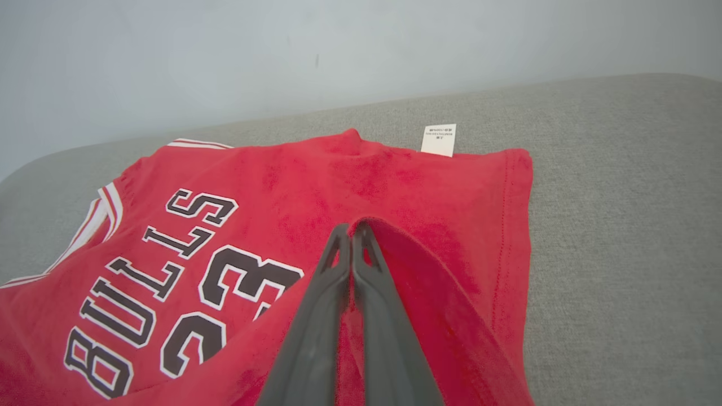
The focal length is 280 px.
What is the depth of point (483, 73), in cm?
40.2
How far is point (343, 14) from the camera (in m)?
0.363
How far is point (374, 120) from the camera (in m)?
0.298
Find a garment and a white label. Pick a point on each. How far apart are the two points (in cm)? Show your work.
Garment: at (149, 323), depth ≈ 19.1 cm
White label: at (437, 144), depth ≈ 23.9 cm
Difference in the image plane ≈ 25.7 cm
Depth difference = 23.9 - 19.1 = 4.8 cm
Straight-line distance = √(difference in the image plane² + depth difference²) = √(25.7² + 4.8²) = 26.1 cm
